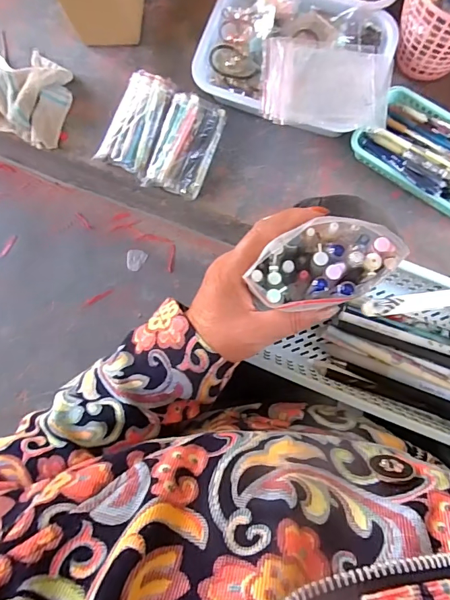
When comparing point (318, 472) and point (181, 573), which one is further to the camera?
point (318, 472)

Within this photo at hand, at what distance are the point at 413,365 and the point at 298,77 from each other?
461 mm

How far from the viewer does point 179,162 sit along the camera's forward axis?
0.668 metres

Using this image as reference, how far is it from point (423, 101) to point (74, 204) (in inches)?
27.47

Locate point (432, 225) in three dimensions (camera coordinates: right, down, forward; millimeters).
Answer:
(333, -119, 665)

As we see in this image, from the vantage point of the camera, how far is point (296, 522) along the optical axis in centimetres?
19.0

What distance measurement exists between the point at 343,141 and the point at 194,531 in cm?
65.2

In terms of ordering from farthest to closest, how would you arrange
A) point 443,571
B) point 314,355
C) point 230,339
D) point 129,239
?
point 129,239 > point 314,355 > point 230,339 > point 443,571

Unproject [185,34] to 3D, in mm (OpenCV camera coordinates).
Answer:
(-72, -484, 756)

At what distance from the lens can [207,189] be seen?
701 millimetres

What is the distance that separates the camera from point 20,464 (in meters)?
0.293

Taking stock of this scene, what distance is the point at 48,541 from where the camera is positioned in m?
0.176

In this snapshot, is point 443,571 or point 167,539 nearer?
point 443,571

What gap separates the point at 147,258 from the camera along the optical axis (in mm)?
881

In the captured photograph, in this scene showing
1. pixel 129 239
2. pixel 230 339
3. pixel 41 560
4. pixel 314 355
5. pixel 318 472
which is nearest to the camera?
pixel 41 560

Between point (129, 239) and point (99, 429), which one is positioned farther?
point (129, 239)

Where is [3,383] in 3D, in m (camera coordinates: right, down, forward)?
(-0.466, 0.175, 0.873)

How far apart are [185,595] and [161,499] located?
4.1cm

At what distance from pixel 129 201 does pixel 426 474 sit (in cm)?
77.5

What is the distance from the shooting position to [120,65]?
0.738 meters

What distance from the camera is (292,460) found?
0.738ft

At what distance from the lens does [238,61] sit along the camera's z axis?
0.660 metres

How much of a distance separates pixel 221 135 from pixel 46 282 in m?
0.473
